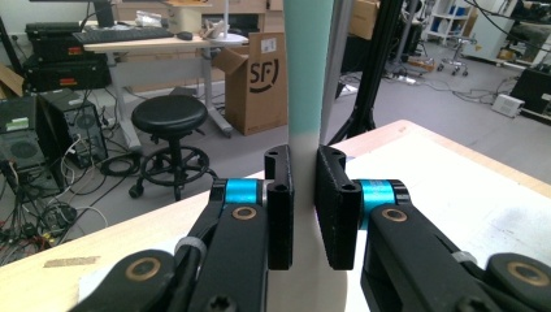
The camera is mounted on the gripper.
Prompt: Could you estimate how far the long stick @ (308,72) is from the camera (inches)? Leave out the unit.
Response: 3.4

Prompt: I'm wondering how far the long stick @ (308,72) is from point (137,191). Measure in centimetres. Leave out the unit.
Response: 142.9

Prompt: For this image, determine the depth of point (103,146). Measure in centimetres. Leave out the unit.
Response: 149.2

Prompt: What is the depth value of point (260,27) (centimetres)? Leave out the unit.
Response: 267.8

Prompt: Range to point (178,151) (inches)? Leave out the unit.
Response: 51.5

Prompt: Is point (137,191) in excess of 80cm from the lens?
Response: Yes

